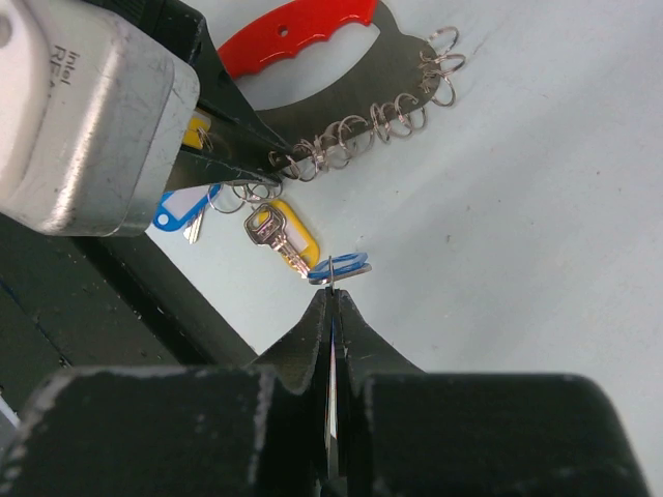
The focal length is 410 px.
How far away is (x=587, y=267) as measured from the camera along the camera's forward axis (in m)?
0.224

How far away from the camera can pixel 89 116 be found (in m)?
0.100

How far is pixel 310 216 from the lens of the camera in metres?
0.248

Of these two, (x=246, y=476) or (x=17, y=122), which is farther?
(x=17, y=122)

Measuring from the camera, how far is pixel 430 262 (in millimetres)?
238

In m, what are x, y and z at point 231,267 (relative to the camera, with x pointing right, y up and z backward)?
(-0.067, -0.010, -0.258)

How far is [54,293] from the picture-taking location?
27.5 cm

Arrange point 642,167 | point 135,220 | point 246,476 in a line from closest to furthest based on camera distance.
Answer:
point 246,476, point 135,220, point 642,167

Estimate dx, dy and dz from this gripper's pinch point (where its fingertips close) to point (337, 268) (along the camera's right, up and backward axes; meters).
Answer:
(0.002, 0.010, -0.012)

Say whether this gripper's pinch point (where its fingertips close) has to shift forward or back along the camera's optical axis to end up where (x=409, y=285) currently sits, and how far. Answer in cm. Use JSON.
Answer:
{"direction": "forward", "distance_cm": 9.1}

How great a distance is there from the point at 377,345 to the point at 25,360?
299 millimetres

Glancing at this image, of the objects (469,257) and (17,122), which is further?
(469,257)

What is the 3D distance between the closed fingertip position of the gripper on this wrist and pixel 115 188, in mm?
79

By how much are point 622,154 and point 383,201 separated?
5.19 inches

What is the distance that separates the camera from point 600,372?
0.226 m

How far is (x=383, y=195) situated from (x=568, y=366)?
0.144 m

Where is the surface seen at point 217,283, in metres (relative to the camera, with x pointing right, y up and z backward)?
(-0.076, -0.021, -0.260)

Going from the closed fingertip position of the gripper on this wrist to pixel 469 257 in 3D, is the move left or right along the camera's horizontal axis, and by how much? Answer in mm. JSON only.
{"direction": "right", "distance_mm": 78}

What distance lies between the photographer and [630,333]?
0.223 metres

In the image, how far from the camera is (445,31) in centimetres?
23.0

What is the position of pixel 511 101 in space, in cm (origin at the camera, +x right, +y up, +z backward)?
(9.8, 8.4, -22.6)

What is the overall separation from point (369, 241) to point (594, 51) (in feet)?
0.528

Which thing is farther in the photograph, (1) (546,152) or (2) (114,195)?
(1) (546,152)

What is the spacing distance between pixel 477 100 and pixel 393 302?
0.413 ft

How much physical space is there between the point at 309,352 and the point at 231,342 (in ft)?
0.663

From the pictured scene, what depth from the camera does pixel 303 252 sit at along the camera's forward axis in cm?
24.8

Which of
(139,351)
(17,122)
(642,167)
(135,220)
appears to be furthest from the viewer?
(139,351)
